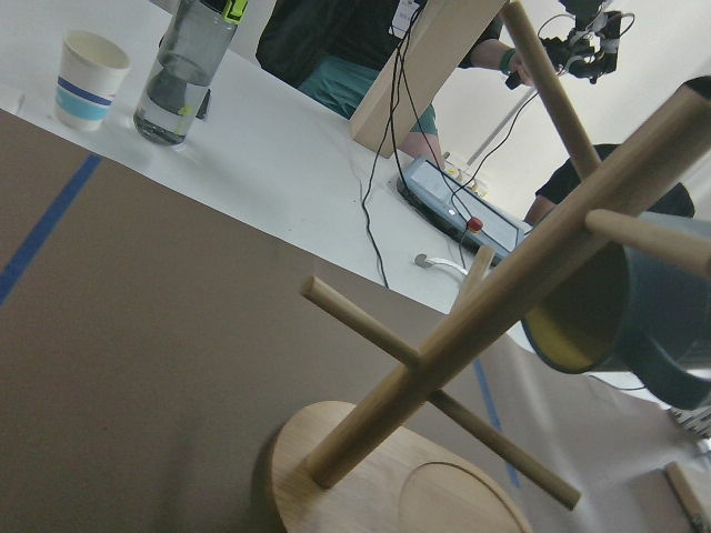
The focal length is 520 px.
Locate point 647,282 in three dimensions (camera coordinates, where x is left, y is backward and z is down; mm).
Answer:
(-110, -195, 5)

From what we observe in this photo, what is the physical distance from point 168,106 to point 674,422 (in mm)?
793

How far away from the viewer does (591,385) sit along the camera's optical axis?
65.0cm

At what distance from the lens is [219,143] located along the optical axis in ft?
2.51

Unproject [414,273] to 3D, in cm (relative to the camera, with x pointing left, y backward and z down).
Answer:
(-9.4, -82.4, 0.7)

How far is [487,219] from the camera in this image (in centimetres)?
110.6

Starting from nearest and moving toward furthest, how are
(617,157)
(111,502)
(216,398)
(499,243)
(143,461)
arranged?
(617,157) < (111,502) < (143,461) < (216,398) < (499,243)

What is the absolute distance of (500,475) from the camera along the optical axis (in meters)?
0.43

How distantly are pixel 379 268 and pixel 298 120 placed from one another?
387mm

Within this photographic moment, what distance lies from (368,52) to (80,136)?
0.90 meters

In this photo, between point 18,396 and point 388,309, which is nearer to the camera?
point 18,396

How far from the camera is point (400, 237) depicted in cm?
88.6

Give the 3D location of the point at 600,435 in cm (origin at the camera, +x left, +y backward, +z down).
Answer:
(-27.3, -57.7, 18.6)

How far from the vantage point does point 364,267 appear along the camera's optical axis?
2.475ft

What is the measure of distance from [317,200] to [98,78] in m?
0.35

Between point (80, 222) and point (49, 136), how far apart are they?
0.323 feet

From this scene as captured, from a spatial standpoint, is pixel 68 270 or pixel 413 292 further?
pixel 413 292

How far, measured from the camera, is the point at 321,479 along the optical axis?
309 mm

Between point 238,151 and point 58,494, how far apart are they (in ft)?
2.00

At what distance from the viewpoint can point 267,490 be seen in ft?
0.99

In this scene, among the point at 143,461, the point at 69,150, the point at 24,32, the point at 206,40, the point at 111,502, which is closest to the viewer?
the point at 111,502

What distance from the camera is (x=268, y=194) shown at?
0.74m

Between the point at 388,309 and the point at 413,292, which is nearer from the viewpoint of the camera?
the point at 388,309
